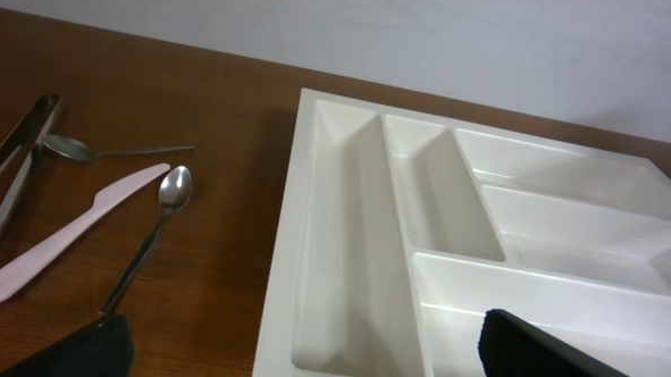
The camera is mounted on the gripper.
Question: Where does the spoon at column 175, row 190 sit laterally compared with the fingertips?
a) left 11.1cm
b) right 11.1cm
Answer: a

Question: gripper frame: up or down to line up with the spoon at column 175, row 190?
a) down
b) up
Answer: a

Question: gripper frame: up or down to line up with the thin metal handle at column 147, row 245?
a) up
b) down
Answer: b

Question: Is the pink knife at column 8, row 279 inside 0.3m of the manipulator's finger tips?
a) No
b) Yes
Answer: b

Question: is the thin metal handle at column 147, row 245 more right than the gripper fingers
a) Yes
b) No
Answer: b

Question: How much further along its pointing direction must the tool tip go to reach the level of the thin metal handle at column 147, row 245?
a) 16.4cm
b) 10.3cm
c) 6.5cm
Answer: a

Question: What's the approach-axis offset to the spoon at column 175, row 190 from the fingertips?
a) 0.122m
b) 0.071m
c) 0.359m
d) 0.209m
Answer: d

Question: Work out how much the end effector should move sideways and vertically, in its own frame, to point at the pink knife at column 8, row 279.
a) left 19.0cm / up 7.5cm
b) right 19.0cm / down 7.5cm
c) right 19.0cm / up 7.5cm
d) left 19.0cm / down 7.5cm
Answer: d

